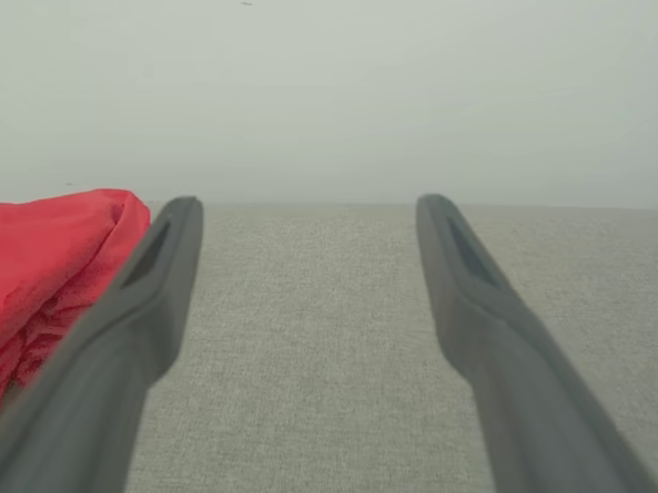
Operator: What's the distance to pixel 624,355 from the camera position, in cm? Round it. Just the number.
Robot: 31
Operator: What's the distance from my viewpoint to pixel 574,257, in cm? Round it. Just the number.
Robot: 40
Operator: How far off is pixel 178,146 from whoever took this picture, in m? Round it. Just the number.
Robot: 0.68
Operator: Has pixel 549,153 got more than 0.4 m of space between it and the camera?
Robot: Yes
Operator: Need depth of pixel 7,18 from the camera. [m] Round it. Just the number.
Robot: 0.61
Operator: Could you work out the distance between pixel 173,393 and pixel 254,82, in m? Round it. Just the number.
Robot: 0.43
